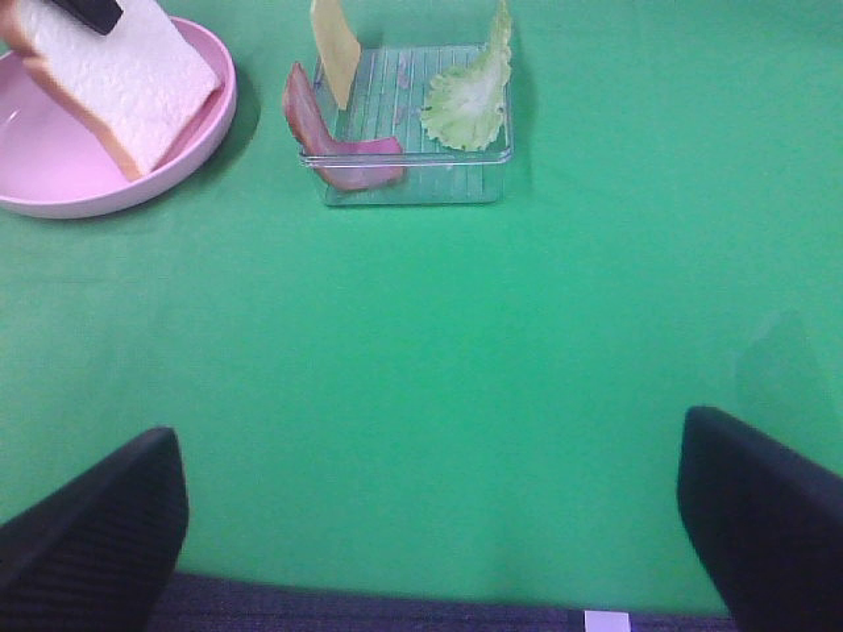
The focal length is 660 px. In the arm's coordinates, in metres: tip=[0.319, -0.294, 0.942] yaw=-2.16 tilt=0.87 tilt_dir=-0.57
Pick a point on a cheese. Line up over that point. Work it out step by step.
Cheese: at (337, 45)
Where the gripper would land: (421, 583)
Gap right in the picture ~ -0.058 m
Gap up in the picture ~ 0.368 m
Picture right, in the arm's axes = (cos(yaw), sin(yaw)) = (cos(-2.16), sin(-2.16)) = (-0.556, -0.831)
Picture up, in the arm's axes = (-sin(yaw), cos(yaw)) = (0.831, -0.556)
Move = gap right * picture right + gap up * picture up = -0.058 * (-0.556, -0.831) + 0.368 * (0.831, -0.556) = (0.338, -0.156) m
New position = tip + move = (0.319, -0.294) + (0.338, -0.156) = (0.657, -0.450) m
Length of the move = sqrt(0.338**2 + (-0.156)**2) = 0.372 m
Lined up already (within 0.02 m)? 0.372 >= 0.02, so no
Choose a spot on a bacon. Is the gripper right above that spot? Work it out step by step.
Bacon: at (306, 121)
Where the gripper would land: (421, 583)
Gap right in the picture ~ -0.069 m
Gap up in the picture ~ 0.257 m
Picture right, in the arm's axes = (cos(yaw), sin(yaw)) = (cos(-2.16), sin(-2.16)) = (-0.556, -0.831)
Picture up, in the arm's axes = (-sin(yaw), cos(yaw)) = (0.831, -0.556)
Move = gap right * picture right + gap up * picture up = -0.069 * (-0.556, -0.831) + 0.257 * (0.831, -0.556) = (0.252, -0.086) m
New position = tip + move = (0.319, -0.294) + (0.252, -0.086) = (0.571, -0.380) m
Length of the move = sqrt(0.252**2 + (-0.086)**2) = 0.266 m
Lined up (within 0.02 m)? 0.266 >= 0.02, so no
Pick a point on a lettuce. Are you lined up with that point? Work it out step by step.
Lettuce: at (461, 115)
Where the gripper would land: (421, 583)
Gap right in the picture ~ 0.032 m
Gap up in the picture ~ 0.315 m
Picture right, in the arm's axes = (cos(yaw), sin(yaw)) = (cos(-2.16), sin(-2.16)) = (-0.556, -0.831)
Picture up, in the arm's axes = (-sin(yaw), cos(yaw)) = (0.831, -0.556)
Move = gap right * picture right + gap up * picture up = 0.032 * (-0.556, -0.831) + 0.315 * (0.831, -0.556) = (0.244, -0.202) m
New position = tip + move = (0.319, -0.294) + (0.244, -0.202) = (0.563, -0.496) m
Length of the move = sqrt(0.244**2 + (-0.202)**2) = 0.317 m
Lined up (within 0.02 m)? 0.317 >= 0.02, so no
